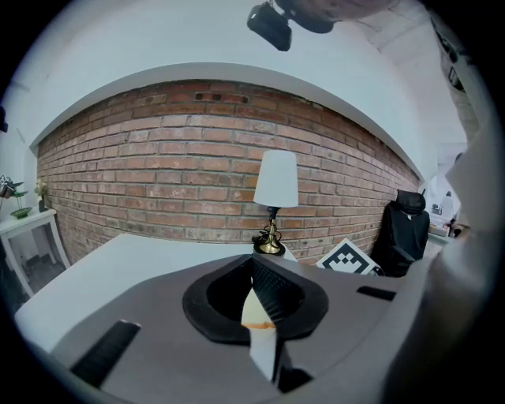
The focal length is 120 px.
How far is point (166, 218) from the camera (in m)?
0.43
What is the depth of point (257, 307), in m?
0.23
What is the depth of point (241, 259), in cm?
9.7
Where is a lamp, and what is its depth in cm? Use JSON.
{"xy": [276, 192], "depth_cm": 35.1}
